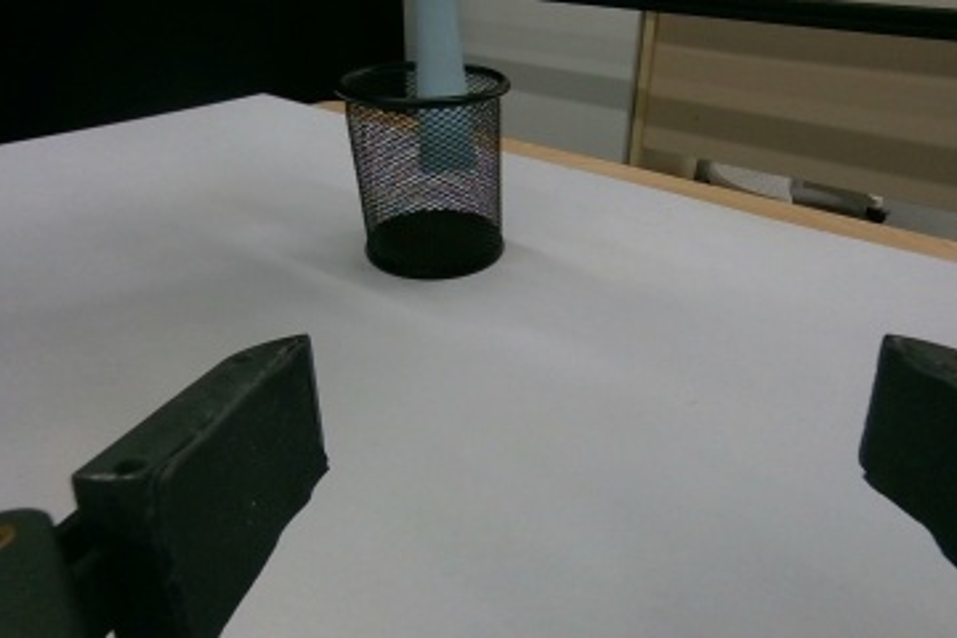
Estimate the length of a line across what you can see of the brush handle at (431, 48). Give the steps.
Real size: about 2.7 cm
Endpoints: (410, 51), (461, 45)
Size in the image = sqrt((461 - 410)^2 + (51 - 45)^2) = 51 px
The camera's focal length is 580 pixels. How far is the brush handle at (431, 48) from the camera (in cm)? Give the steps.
Depth = focal length * real size / size in the image = 580 * 2.7 / 51 = 30.7 cm
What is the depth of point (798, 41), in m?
1.230
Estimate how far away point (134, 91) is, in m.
1.050
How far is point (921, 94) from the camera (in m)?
1.161
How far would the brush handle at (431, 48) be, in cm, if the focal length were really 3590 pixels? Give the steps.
Depth = focal length * real size / size in the image = 3590 * 2.7 / 51 = 190.1 cm
